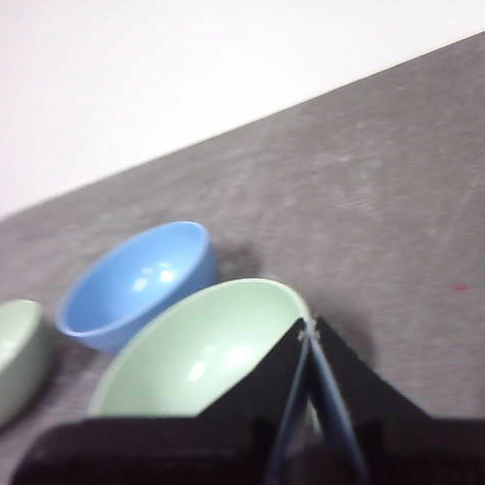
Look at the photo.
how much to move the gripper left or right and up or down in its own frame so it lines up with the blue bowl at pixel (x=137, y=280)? left 16.6 centimetres; down 12.3 centimetres
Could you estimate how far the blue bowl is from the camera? 44.3 centimetres
